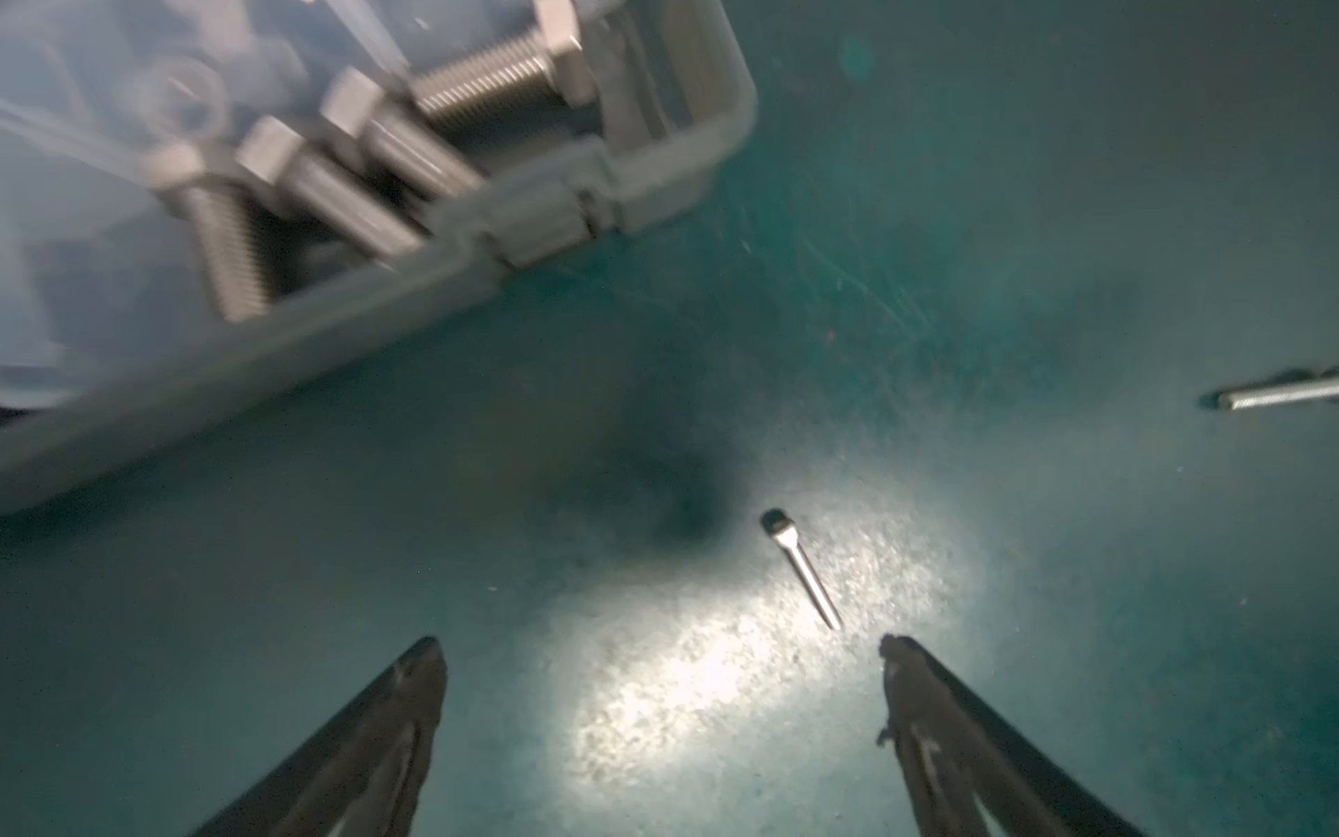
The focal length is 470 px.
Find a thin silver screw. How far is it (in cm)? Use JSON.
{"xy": [800, 569], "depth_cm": 14.6}
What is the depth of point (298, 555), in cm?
14.4
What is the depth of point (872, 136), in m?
0.146
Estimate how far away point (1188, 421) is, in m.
0.150
